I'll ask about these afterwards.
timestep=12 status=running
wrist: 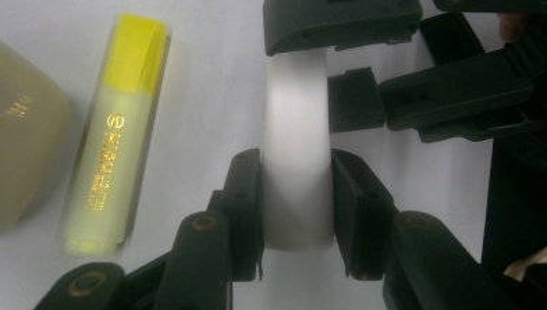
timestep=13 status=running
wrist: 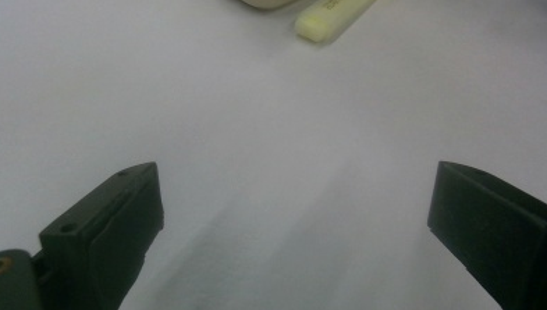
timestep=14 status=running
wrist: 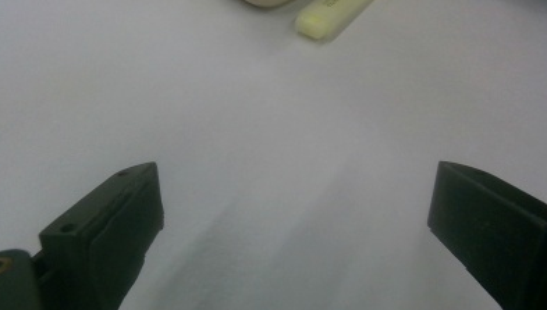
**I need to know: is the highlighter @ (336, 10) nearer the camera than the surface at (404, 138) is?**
no

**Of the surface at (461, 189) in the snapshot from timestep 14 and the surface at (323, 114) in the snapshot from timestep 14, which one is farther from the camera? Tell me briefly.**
The surface at (323, 114) in the snapshot from timestep 14 is the farther one.

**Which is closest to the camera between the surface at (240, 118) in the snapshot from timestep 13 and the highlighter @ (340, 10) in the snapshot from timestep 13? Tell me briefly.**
I'd say the surface at (240, 118) in the snapshot from timestep 13.

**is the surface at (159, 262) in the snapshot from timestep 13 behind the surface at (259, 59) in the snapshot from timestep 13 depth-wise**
no

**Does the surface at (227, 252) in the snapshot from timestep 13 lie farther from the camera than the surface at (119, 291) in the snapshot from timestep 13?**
yes

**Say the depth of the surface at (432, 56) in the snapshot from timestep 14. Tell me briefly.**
I'd estimate 20.0cm.

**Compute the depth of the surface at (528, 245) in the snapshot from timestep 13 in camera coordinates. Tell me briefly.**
Close to 6.3cm.

